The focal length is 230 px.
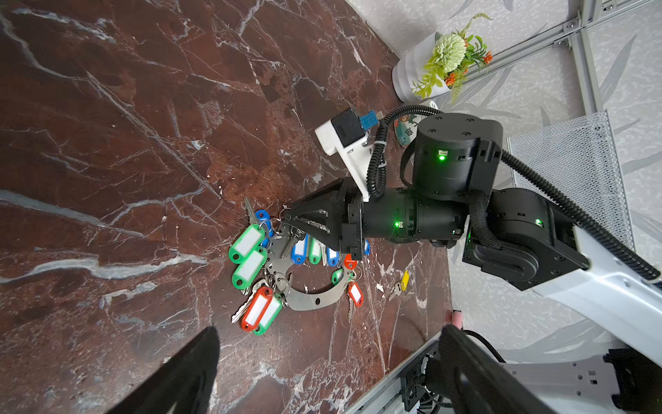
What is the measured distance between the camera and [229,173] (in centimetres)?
27.1

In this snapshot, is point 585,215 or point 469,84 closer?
point 585,215

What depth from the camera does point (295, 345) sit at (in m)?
0.308

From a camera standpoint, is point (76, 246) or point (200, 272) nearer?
point (76, 246)

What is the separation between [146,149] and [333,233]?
0.654 feet

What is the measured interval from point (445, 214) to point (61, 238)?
0.326 m

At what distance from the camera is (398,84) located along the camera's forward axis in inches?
23.21

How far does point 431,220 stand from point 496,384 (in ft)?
0.623

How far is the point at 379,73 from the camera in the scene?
1.822 ft

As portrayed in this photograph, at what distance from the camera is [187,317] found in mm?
225

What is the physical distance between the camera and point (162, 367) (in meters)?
0.072

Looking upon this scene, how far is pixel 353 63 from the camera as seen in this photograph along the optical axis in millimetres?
481

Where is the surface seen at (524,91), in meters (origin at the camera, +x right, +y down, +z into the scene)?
(0.580, -0.319, 0.691)

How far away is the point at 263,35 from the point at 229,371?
39.7 cm

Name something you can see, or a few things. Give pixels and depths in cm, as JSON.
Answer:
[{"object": "keys", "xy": [403, 280], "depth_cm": 52.9}]

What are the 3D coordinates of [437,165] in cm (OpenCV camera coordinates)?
(9.5, -3.3, 20.4)

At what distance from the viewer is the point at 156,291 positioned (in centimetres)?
21.0
